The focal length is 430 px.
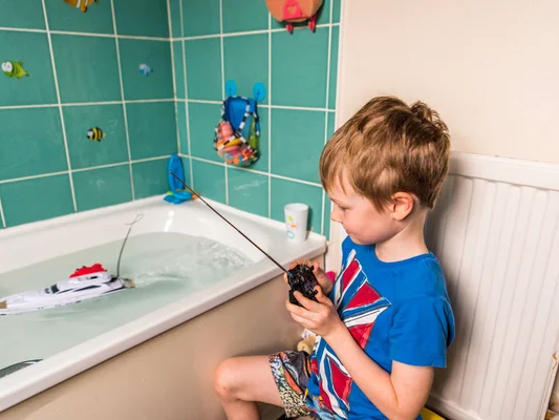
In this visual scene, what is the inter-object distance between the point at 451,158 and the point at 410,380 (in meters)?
0.49

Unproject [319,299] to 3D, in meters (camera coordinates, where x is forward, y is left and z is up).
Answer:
(0.80, -0.07, -0.17)

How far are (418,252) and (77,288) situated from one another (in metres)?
0.92

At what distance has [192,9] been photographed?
1515 millimetres

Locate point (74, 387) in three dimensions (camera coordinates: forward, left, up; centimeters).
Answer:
(78, 38, -33)

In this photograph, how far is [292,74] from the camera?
4.23 ft

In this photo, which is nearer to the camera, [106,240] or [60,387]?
[60,387]

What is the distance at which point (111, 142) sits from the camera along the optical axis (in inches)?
60.8

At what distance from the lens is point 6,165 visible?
4.33 feet

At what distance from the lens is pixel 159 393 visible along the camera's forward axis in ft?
3.07

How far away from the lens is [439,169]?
0.75m

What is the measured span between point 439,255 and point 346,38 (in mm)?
608

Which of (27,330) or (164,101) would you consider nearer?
(27,330)

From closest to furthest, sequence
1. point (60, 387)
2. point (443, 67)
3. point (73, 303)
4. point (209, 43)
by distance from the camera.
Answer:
point (60, 387) → point (443, 67) → point (73, 303) → point (209, 43)

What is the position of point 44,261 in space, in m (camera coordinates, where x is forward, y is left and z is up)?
(1.39, 0.78, -0.17)

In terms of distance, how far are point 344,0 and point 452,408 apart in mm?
1073

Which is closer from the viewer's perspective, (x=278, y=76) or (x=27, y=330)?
(x=27, y=330)

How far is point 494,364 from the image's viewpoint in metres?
0.98

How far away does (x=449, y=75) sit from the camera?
0.97 meters

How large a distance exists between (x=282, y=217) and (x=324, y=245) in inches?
7.6

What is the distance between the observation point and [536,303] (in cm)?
89

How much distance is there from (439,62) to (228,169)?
2.74 ft

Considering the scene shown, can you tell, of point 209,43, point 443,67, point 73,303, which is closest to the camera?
point 443,67
